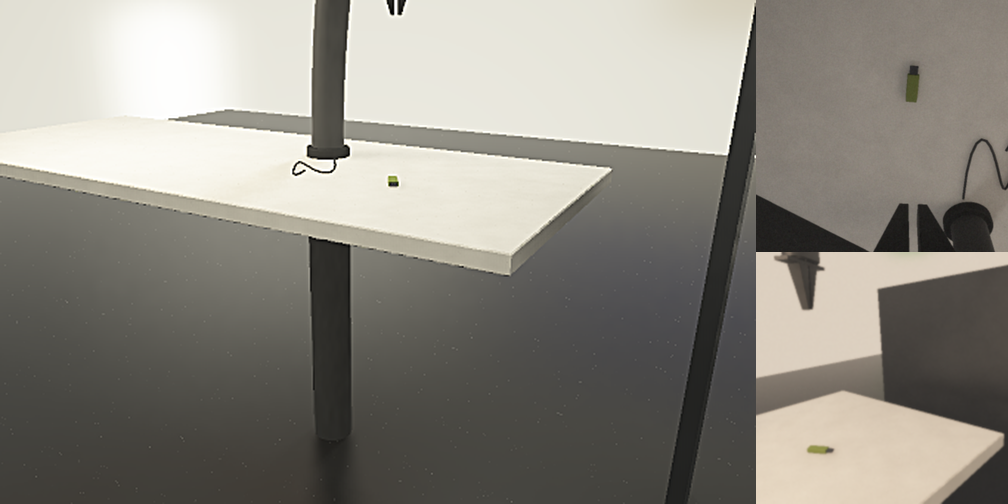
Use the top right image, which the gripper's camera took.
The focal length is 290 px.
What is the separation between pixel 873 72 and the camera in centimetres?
42.4

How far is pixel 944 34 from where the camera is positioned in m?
0.390

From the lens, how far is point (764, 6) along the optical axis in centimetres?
39.9

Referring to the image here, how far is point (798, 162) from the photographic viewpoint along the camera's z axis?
50.9 centimetres

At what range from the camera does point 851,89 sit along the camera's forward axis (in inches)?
17.30

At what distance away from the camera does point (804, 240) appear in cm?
155.6
